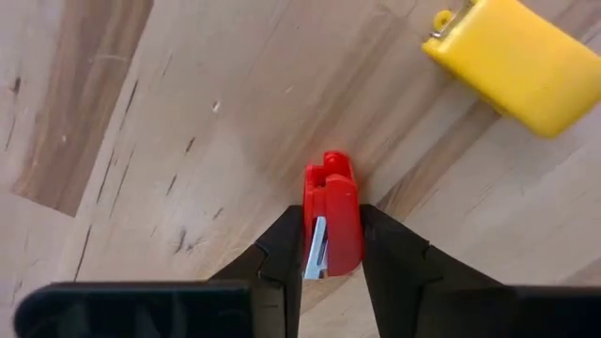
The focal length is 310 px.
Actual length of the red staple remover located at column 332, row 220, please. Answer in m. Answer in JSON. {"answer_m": 0.04}
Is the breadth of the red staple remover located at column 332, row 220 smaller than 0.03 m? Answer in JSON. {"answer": true}
